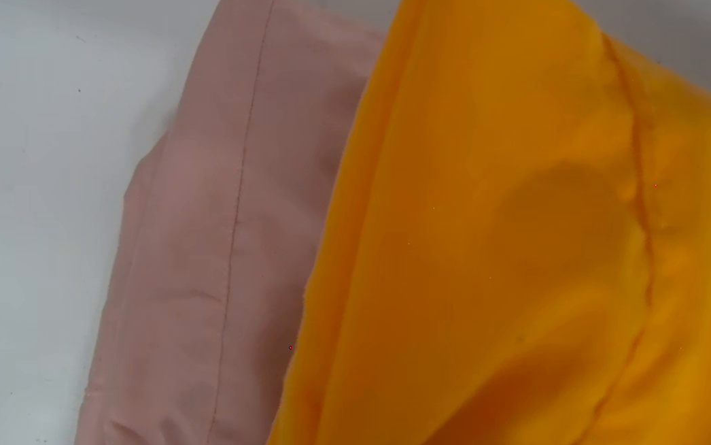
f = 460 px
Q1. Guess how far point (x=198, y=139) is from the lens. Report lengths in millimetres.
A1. 168 mm

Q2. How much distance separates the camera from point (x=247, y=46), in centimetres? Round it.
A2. 17 cm

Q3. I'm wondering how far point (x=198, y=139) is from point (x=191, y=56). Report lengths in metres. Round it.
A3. 0.06 m

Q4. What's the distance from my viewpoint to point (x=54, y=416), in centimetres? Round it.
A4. 21 cm

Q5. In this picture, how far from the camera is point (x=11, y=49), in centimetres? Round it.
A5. 19 cm

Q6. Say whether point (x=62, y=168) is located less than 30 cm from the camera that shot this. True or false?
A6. True

